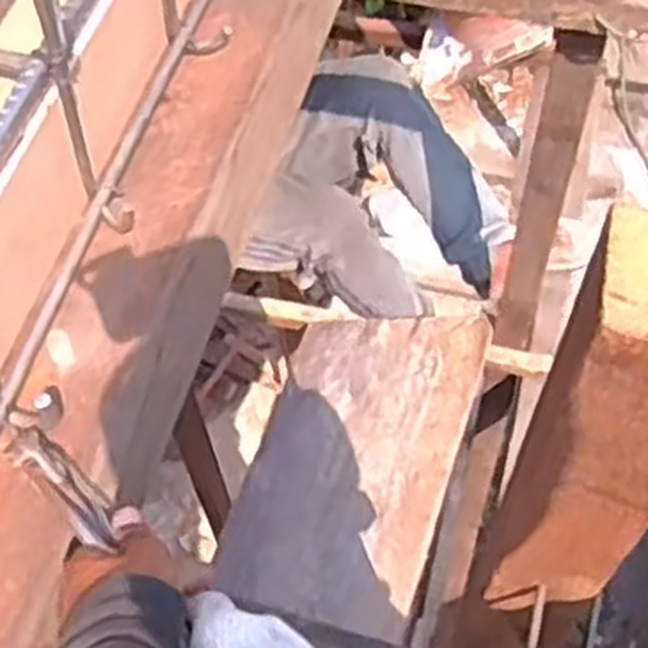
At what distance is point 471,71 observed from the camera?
6.173 feet

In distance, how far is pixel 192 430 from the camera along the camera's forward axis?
7.801ft

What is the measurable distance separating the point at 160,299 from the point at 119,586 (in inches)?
9.22

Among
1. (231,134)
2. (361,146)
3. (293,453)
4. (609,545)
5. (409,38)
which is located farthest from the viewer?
(409,38)

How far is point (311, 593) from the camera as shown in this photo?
4.704 feet

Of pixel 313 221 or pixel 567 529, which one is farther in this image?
pixel 313 221

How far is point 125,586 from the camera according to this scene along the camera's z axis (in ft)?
1.662

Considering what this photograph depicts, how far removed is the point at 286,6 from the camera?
2.701 ft

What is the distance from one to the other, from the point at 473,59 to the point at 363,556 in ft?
3.027

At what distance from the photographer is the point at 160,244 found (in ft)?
2.307

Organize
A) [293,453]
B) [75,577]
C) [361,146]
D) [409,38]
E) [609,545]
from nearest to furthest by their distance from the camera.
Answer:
[609,545], [75,577], [293,453], [361,146], [409,38]

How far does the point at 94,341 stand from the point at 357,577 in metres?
0.852

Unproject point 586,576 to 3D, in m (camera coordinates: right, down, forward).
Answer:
(0.121, 0.116, 0.478)

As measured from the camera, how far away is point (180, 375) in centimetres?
74.1

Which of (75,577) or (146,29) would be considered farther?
(146,29)

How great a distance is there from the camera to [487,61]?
1.849 m

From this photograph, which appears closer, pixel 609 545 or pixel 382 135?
pixel 609 545

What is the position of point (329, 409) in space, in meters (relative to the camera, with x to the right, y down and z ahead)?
(0.009, 0.126, 1.552)

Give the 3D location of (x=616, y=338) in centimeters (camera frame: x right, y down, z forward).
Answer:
(9.1, 0.4, 31.8)

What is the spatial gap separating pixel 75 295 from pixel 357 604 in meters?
0.862

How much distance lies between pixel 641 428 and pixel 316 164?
1.332 metres

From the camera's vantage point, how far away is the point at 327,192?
1.558 meters

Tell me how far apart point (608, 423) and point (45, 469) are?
35.1 centimetres
